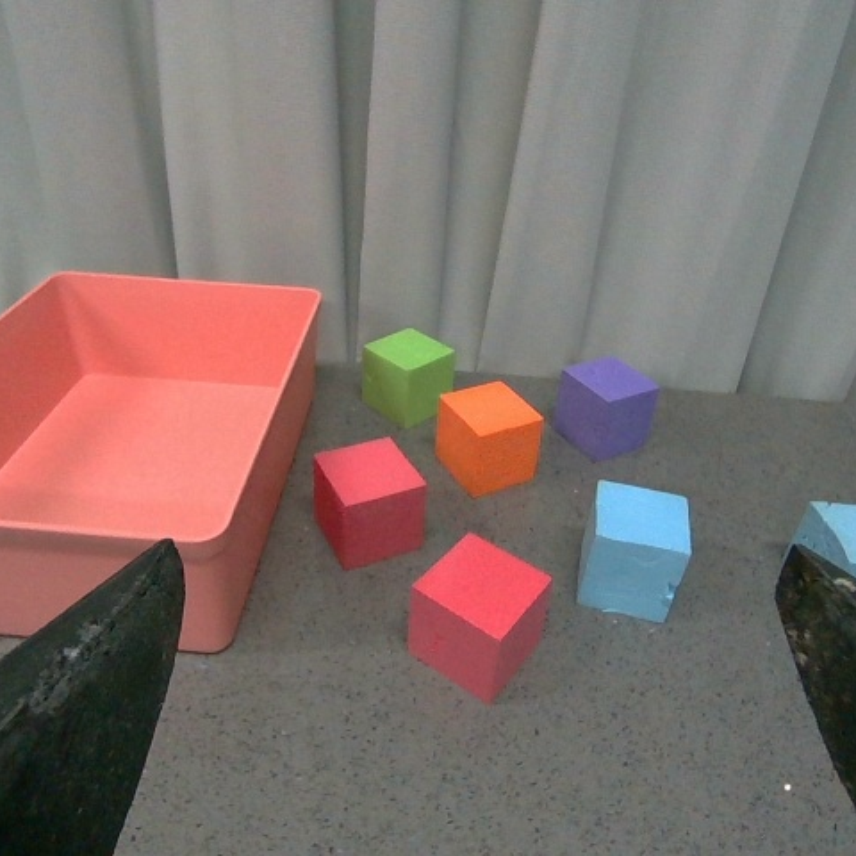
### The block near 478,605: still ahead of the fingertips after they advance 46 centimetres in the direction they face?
No

